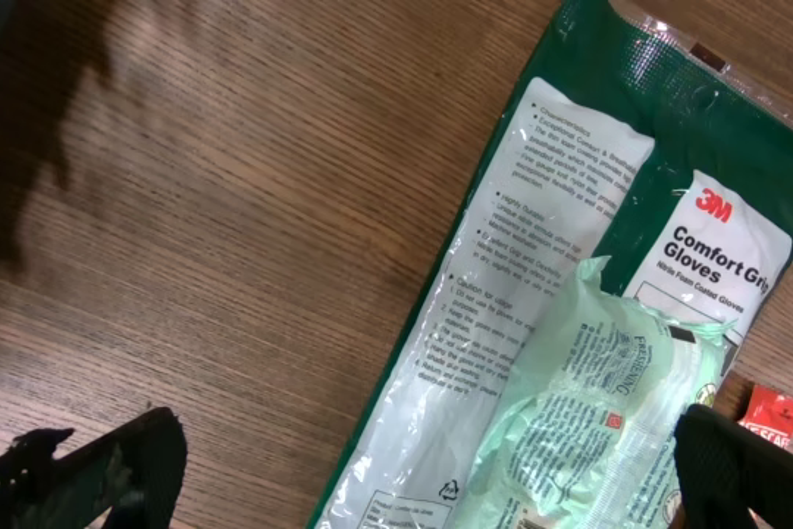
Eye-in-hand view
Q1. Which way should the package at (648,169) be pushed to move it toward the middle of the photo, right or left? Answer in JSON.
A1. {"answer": "left"}

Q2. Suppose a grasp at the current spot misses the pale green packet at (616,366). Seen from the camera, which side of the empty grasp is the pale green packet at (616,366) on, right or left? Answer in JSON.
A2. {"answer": "right"}

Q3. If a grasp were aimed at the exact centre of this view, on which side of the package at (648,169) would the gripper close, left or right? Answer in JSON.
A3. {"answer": "left"}

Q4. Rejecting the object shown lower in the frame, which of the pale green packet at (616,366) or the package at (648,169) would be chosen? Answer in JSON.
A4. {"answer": "the package"}

